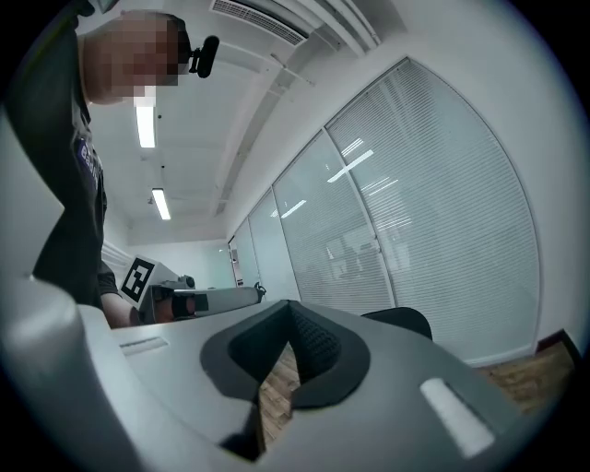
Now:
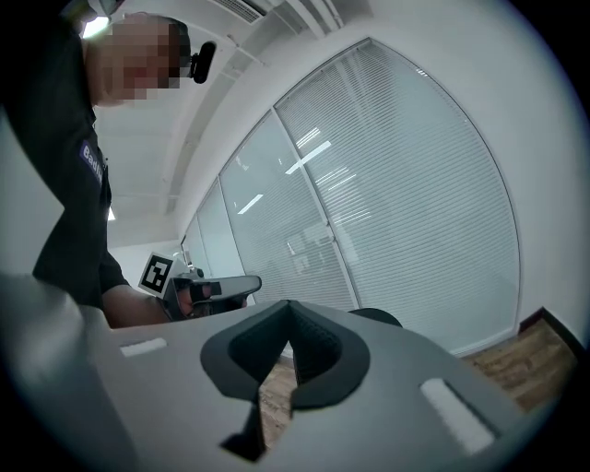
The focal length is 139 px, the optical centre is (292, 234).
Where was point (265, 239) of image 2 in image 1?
[316, 245]
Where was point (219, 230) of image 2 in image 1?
[271, 233]
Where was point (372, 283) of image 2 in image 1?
[409, 289]
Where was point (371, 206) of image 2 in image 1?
[412, 224]
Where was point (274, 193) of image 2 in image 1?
[327, 206]
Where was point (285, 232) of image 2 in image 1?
[336, 241]
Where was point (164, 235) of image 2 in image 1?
[213, 234]
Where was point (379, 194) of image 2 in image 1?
[419, 213]
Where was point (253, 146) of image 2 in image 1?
[306, 162]
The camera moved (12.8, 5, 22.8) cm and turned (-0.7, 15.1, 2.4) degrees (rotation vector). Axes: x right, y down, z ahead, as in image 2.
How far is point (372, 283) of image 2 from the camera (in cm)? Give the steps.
In image 1: (409, 289)
Lens distortion: too large to triangulate
Depth by eye ≈ 77.2 cm
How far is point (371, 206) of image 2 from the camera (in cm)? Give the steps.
In image 1: (412, 224)
Lens distortion: too large to triangulate
Depth by eye ≈ 74.1 cm
